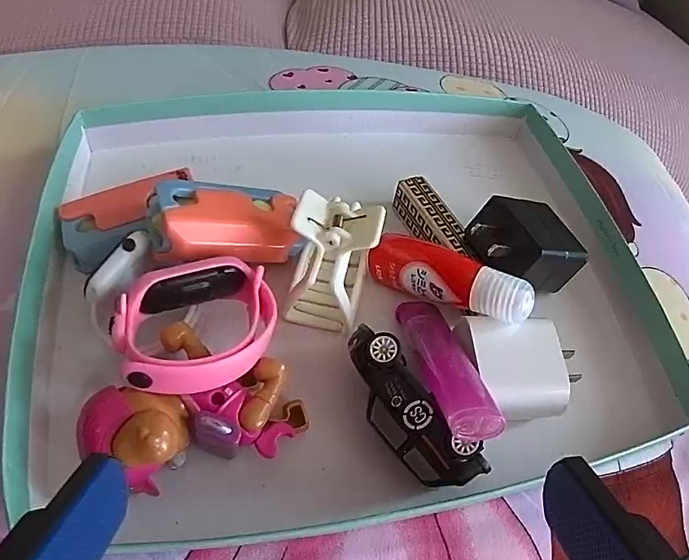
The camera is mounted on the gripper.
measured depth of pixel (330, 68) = 13.9 inches
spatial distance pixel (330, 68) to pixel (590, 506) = 13.5 inches
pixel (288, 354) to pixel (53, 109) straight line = 9.7 inches
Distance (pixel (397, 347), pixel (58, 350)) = 5.7 inches
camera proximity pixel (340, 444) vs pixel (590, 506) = pixel (590, 506)
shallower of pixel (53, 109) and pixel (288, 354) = pixel (288, 354)
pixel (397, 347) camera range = 7.0 inches
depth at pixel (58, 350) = 7.6 inches
